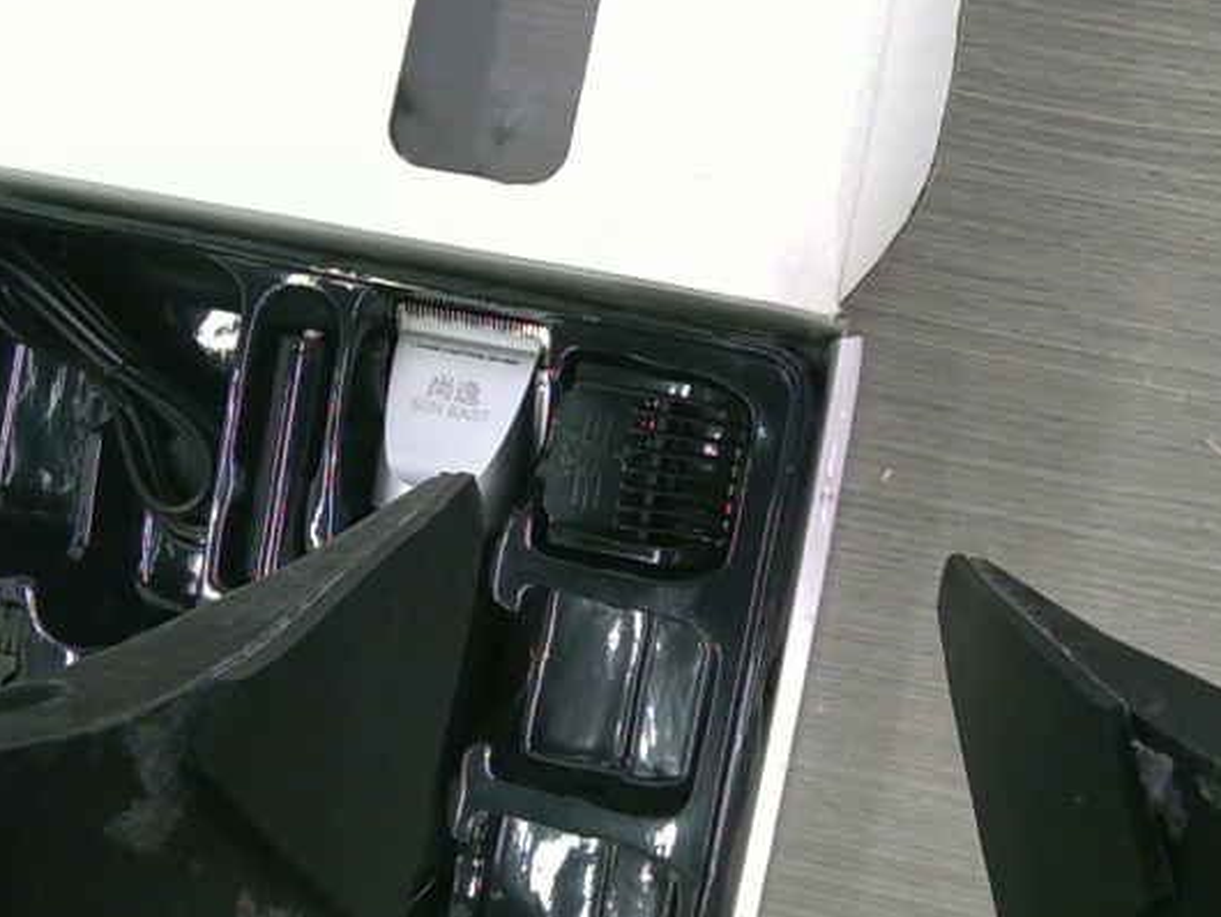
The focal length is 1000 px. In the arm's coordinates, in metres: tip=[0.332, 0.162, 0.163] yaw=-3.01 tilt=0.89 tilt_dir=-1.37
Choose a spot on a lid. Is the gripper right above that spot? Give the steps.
Lid: pixel (620, 91)
Going straight down, the gripper lands at: (738, 531)
Error right in the picture ≈ -0.028 m
Error up in the picture ≈ 0.106 m
Picture right, in the arm's axes = (cos(yaw), sin(yaw)) = (cos(-3.01), sin(-3.01)) = (-0.991, -0.131)
Picture up, in the arm's axes = (-sin(yaw), cos(yaw)) = (0.131, -0.991)
Move = error right * picture right + error up * picture up = -0.028 * (-0.991, -0.131) + 0.106 * (0.131, -0.991) = (0.042, -0.101) m
Goal = tip + move = (0.332, 0.162) + (0.042, -0.101) = (0.374, 0.061) m
Length of the move = sqrt(0.042^2 + (-0.101)^2) = 0.109 m
Lined up (within 0.02 m)? 0.109 >= 0.02, so no
